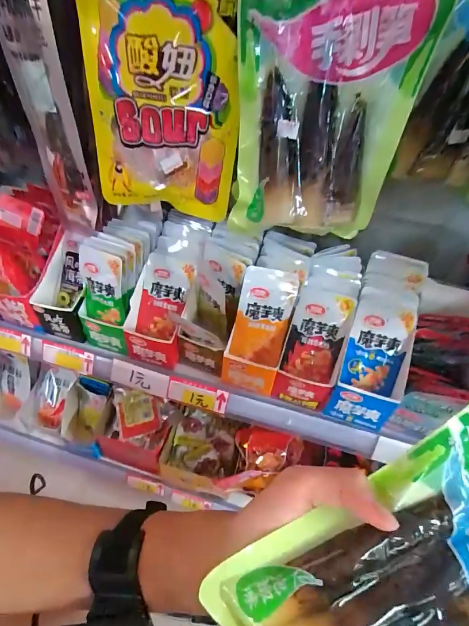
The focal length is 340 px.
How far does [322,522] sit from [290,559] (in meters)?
0.029

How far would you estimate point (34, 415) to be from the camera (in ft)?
2.322

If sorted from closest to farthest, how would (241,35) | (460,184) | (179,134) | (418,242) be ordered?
(241,35) → (179,134) → (460,184) → (418,242)

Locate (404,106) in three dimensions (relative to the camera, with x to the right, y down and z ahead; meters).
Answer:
(0.138, -0.164, 0.323)

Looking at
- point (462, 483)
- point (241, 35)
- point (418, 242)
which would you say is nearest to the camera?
point (462, 483)

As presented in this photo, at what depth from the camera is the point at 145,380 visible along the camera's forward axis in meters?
0.475

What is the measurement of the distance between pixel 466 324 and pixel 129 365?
43.6 cm

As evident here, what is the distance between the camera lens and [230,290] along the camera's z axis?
1.511ft

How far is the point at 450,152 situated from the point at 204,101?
292 mm

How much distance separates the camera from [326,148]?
339 millimetres

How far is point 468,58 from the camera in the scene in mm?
398

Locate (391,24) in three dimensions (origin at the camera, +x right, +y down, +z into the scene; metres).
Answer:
(0.111, -0.204, 0.293)

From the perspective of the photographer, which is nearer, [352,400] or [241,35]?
[241,35]

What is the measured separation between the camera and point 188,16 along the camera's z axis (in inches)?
12.55

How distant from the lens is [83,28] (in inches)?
12.76

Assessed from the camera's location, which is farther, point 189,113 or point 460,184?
point 460,184

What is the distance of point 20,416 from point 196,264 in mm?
579

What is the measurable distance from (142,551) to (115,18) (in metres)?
0.430

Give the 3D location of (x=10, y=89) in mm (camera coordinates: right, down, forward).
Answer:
(-289, -275, 458)

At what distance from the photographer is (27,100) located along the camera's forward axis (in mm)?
392

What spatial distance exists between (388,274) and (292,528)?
1.207ft

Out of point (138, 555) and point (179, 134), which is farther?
point (179, 134)

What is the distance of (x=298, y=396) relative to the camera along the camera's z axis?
43.7cm
